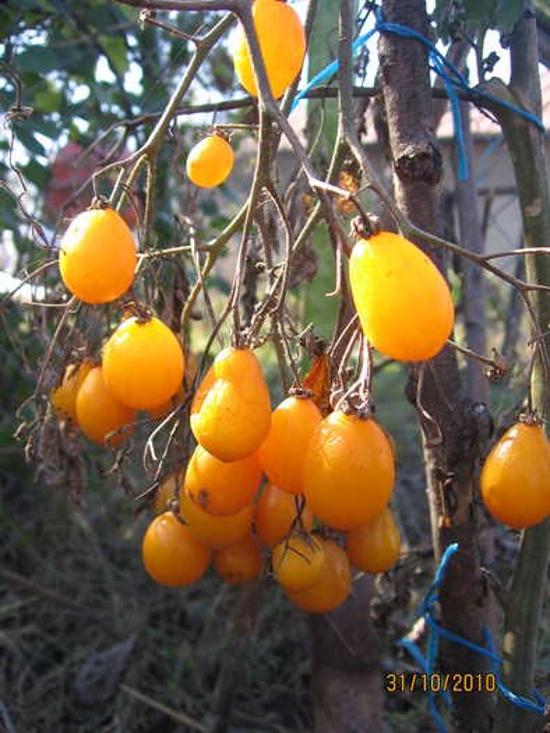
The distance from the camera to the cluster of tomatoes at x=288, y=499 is 388 mm.
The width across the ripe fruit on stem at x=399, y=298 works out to 27 mm.
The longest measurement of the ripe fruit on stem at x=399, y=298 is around 39 mm.
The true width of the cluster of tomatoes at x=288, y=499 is 73 mm.
